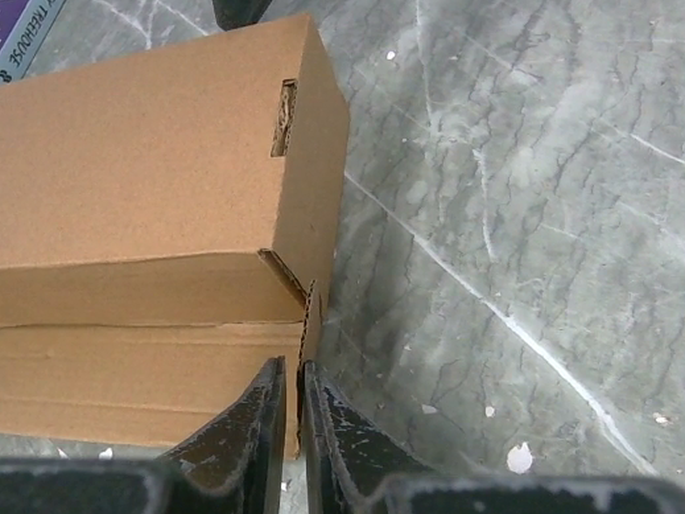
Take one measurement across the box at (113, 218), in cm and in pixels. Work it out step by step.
Actual size ≈ 13.7 cm
Endpoints: (113, 60), (113, 441)
Apparent size = 441 - 60 = 381 px
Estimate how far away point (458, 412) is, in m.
0.155
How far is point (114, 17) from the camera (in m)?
0.309
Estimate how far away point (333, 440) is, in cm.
8.8
